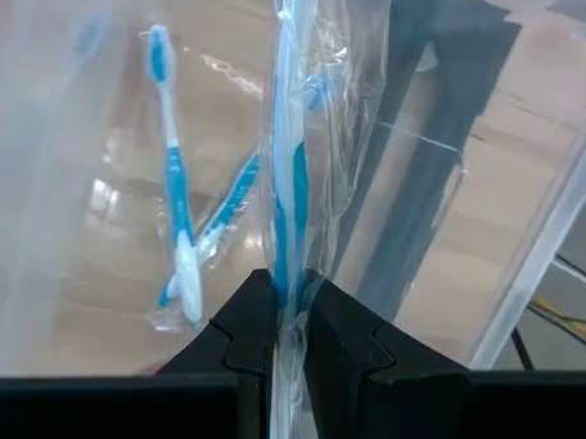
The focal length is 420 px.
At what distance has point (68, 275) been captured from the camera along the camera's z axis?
0.249 metres

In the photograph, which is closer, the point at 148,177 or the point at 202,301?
the point at 148,177

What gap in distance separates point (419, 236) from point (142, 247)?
0.643ft

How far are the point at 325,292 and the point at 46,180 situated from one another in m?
0.207

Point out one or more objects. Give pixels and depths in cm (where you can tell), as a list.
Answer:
- handle (285, 283): 9.7 cm
- blue toothbrush (287, 158)

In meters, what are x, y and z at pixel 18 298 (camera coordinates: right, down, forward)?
(-0.171, 0.049, 0.244)

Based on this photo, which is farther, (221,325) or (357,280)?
(357,280)

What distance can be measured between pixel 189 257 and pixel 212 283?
3.5cm

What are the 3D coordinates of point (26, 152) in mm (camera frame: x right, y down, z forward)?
(-150, -38, 220)

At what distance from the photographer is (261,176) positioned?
26.5 cm

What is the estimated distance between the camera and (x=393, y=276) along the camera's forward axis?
0.320 metres

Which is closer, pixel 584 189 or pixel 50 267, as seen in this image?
pixel 50 267

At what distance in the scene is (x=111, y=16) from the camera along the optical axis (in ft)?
0.700

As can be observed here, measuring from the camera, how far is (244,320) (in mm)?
75

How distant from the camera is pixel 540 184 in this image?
0.344 metres

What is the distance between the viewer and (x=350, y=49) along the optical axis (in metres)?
0.254

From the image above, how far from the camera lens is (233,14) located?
23.3cm

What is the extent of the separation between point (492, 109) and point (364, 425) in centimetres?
29.9
